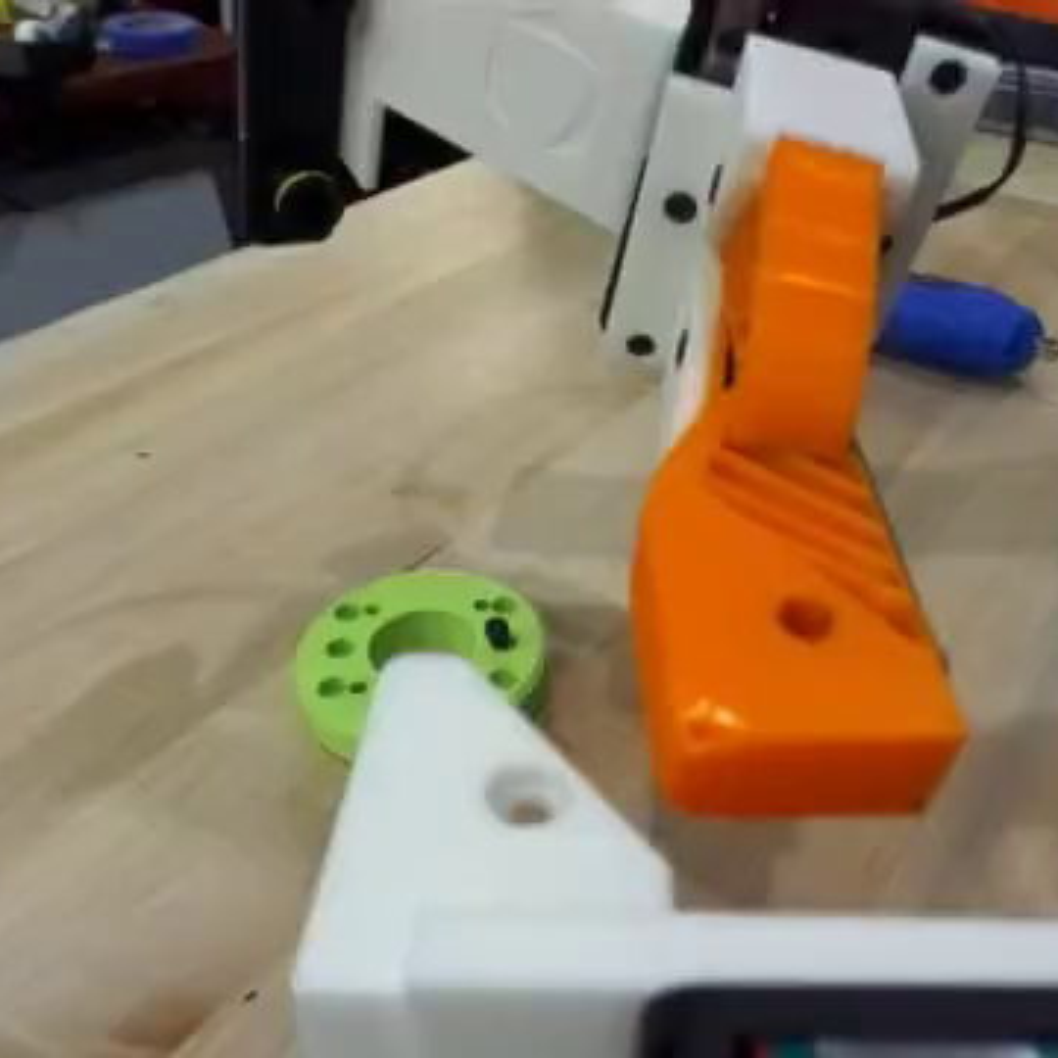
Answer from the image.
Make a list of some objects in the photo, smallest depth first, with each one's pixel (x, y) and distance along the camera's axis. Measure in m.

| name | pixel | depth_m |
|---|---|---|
| green plastic ring | [342, 656] | 0.387 |
| blue tape roll | [953, 327] | 0.572 |

